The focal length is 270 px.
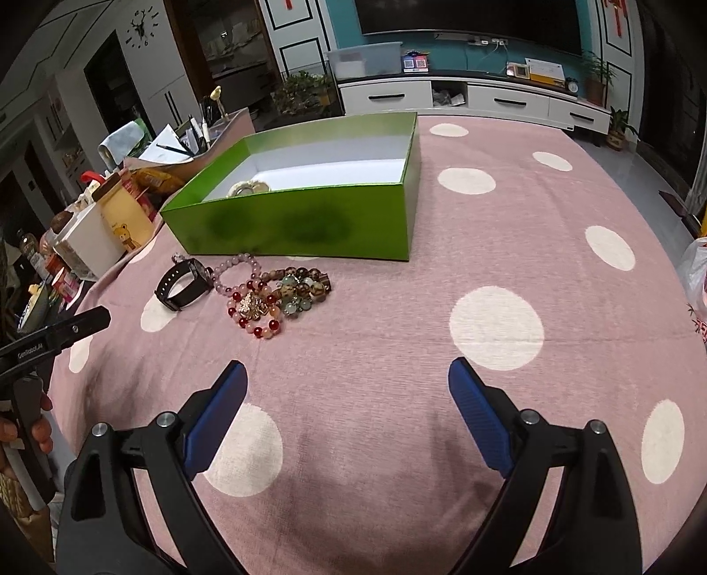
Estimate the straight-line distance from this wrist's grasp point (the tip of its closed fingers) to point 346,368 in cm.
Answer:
5.0

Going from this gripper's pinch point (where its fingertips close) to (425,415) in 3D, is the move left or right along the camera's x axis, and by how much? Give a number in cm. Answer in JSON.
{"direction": "right", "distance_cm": 4.4}

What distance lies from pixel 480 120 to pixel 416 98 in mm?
1336

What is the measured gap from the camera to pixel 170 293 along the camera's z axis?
0.27 metres

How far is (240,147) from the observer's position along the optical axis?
0.37 metres

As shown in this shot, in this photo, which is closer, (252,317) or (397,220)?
(397,220)

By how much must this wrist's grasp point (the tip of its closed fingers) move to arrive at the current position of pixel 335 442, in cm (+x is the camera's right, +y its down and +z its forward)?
(-1.0, 5.7, 1.5)

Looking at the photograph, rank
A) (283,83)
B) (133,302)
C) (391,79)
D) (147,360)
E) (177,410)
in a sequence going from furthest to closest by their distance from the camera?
(283,83) → (391,79) → (133,302) → (147,360) → (177,410)

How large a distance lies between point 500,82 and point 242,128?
165.8cm

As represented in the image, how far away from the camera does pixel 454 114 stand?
1.44 m

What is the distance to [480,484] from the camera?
110mm

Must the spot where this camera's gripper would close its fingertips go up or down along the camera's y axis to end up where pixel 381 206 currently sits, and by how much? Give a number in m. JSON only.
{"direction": "up", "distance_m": 0.094}

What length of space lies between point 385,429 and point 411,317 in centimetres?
8.1

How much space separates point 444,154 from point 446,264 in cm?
22.7

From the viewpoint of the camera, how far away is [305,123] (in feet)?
1.10

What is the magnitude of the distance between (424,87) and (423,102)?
0.375ft

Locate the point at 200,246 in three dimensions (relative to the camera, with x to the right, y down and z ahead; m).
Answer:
(-0.175, -0.049, 0.283)

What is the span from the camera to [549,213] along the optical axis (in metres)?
0.23

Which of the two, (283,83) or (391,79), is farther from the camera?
(283,83)

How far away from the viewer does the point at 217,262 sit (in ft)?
0.93

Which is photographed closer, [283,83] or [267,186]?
[267,186]

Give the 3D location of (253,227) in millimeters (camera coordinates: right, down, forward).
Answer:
(-89, -56, 237)

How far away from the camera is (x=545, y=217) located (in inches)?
9.03

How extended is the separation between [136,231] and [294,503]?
18.10 inches

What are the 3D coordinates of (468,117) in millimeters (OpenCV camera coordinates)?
(239, -343, 435)

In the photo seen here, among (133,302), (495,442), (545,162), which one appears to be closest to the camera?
(495,442)

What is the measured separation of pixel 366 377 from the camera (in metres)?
0.17
